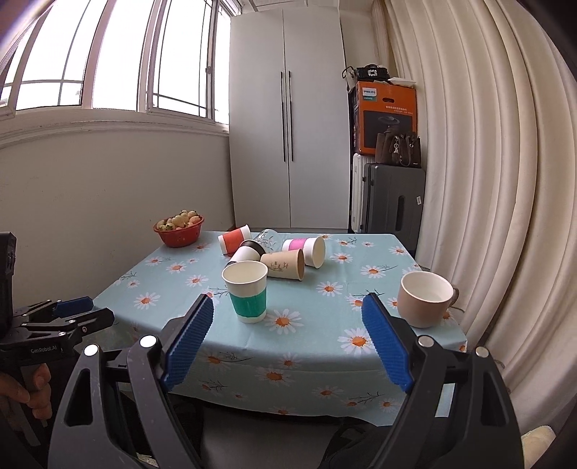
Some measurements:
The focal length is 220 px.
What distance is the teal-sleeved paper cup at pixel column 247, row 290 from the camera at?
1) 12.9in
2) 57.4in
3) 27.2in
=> 1) 12.9in
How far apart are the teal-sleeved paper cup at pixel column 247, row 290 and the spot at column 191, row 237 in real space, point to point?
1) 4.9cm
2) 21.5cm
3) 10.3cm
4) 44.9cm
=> 4) 44.9cm
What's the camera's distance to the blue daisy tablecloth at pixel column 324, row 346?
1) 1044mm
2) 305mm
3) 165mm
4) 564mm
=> 2) 305mm
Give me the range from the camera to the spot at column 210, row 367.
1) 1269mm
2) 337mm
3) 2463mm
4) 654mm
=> 2) 337mm
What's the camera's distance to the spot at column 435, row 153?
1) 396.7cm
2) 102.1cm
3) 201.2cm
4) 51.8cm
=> 2) 102.1cm
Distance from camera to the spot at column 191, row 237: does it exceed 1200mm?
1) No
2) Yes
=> 1) No
